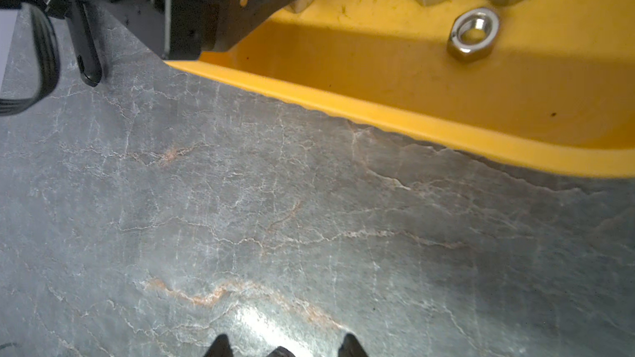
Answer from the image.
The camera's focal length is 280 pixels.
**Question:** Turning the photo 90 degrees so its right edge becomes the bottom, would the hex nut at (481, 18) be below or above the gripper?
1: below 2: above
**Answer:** 1: below

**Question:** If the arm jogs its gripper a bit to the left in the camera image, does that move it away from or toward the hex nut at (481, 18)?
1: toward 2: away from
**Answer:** 2: away from

